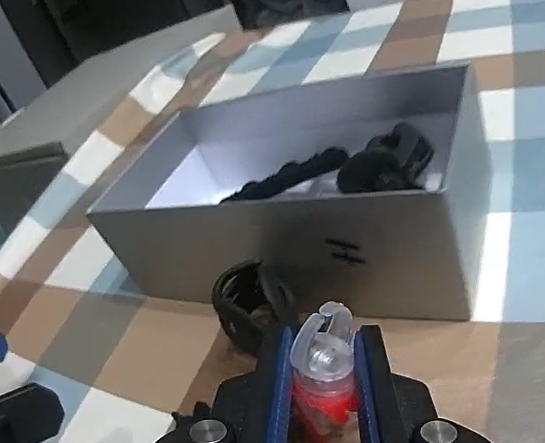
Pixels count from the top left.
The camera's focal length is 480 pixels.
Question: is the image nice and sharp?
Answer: not really, it's a bit soft and grainy.

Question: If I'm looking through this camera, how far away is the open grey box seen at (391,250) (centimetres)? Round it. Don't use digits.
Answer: Sixteen centimetres

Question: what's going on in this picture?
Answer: a gripper is around a small clear and red object on a checked cloth, in front of an open grey box with black items inside and a black curled item beside it.

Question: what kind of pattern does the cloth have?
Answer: it has a check pattern in brown, blue and white.

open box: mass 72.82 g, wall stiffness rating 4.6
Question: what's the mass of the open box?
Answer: 72.82 g

